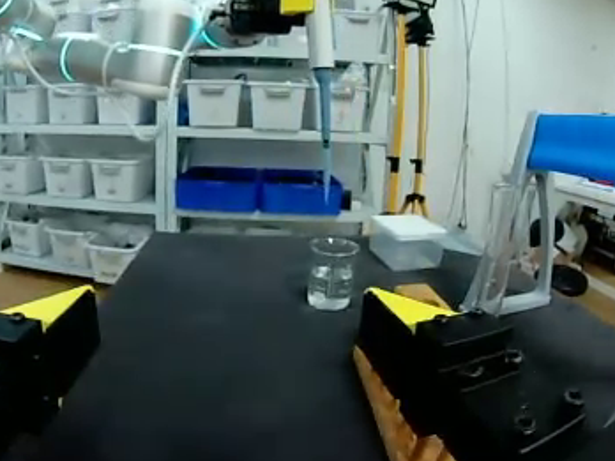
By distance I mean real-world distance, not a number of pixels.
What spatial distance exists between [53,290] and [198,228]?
965mm

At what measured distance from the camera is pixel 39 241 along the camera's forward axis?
1.84m

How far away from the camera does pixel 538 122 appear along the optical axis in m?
0.40

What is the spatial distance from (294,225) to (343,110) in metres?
0.84

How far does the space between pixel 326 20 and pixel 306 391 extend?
1.237 feet

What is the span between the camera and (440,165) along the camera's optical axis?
100.81 inches

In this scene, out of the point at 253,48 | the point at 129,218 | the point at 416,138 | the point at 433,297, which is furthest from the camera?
the point at 416,138

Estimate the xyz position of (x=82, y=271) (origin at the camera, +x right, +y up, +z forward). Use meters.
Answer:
(-1.257, -0.281, 1.847)

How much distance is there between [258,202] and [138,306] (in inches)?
58.08

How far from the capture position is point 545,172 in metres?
0.42

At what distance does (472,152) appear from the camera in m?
2.60

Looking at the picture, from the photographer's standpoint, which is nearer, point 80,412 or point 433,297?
point 80,412

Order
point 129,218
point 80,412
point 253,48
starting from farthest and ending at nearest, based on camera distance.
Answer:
point 129,218
point 253,48
point 80,412

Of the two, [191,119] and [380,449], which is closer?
[380,449]

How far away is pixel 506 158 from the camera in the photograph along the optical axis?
2.67 m

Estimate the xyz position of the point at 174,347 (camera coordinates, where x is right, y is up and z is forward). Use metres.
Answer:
(-0.137, -0.131, 0.373)

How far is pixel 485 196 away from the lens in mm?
2712

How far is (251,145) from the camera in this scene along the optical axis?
235.9 cm

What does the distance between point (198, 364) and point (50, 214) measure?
7.771ft

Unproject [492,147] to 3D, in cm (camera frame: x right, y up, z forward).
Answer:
(147.0, 56.6, 261.9)

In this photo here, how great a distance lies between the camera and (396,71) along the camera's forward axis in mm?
1719

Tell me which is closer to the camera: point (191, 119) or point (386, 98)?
point (191, 119)

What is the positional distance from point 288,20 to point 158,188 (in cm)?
157.3
